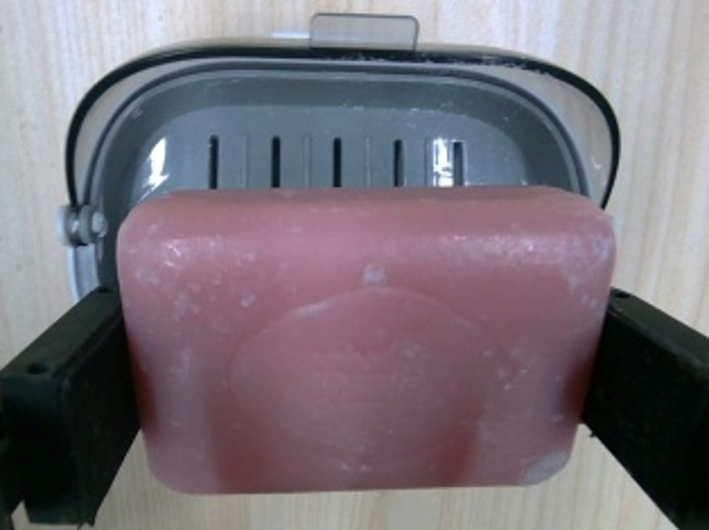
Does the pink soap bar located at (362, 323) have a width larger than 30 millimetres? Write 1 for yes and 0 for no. 1
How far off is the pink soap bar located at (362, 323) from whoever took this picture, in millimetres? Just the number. 75
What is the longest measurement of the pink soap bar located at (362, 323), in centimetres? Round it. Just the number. 7
